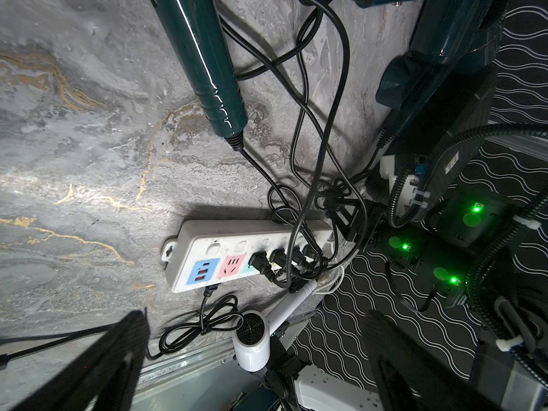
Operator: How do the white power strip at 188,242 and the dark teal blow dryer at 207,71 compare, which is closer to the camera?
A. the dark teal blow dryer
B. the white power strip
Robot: A. the dark teal blow dryer
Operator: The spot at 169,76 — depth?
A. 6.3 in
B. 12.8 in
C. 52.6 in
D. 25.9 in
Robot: A. 6.3 in
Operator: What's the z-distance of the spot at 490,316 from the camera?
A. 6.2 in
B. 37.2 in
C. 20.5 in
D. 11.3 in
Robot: D. 11.3 in
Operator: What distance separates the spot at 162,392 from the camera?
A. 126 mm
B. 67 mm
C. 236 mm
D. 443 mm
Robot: D. 443 mm
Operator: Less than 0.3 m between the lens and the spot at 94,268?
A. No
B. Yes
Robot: B. Yes
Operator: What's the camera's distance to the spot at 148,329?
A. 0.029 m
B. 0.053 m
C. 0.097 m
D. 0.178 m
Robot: C. 0.097 m
